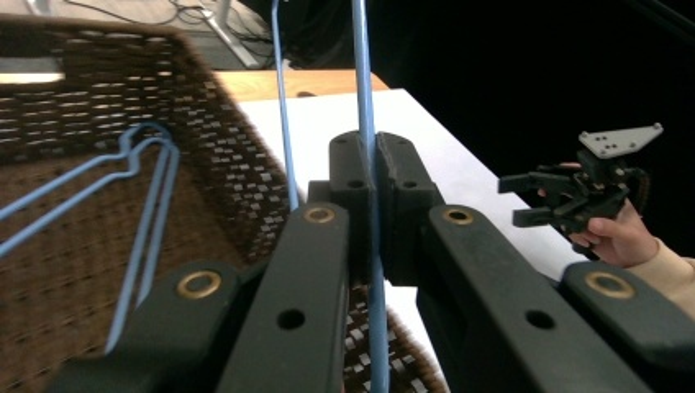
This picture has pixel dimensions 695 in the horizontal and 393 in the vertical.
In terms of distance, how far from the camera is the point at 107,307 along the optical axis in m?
0.251

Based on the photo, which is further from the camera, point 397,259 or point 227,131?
point 227,131

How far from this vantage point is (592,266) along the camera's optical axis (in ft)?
0.216

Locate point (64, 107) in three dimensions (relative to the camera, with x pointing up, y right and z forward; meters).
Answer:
(0.075, -0.238, 0.296)

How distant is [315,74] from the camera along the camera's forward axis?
0.680 m

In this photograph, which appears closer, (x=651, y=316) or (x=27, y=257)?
(x=651, y=316)

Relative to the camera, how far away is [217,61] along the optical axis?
1742mm

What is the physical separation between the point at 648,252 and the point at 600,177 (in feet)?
0.385

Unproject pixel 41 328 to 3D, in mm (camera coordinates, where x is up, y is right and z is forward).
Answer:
(-85, -197, 227)

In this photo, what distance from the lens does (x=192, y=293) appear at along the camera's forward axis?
0.060 metres

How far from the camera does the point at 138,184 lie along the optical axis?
0.327 meters

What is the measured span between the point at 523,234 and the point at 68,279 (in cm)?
58.5

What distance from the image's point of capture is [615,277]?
0.064 metres

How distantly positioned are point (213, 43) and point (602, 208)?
6.299 ft

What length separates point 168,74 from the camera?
0.335m

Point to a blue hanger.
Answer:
(364, 74)

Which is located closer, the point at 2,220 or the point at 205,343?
the point at 205,343

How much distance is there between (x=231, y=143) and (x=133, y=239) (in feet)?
0.377

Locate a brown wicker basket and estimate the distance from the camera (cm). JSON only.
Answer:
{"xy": [99, 74], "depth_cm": 29.4}
